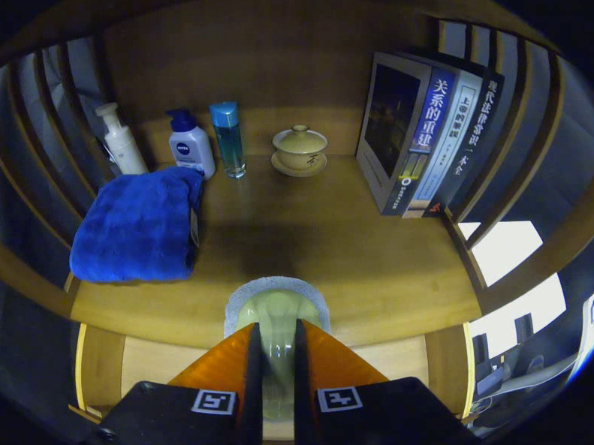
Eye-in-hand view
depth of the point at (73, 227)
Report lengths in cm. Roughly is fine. ~23cm.
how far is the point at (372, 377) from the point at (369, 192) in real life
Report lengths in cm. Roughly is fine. ~35cm.
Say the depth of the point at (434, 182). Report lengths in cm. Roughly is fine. ~29cm.
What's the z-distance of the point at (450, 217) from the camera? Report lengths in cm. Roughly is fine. ~33cm.
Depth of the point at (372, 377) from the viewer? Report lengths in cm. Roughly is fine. ~7cm.
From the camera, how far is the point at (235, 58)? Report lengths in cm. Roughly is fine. ~28cm.
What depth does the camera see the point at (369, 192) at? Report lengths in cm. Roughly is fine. ~39cm.
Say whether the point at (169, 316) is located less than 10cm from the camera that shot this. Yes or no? No.
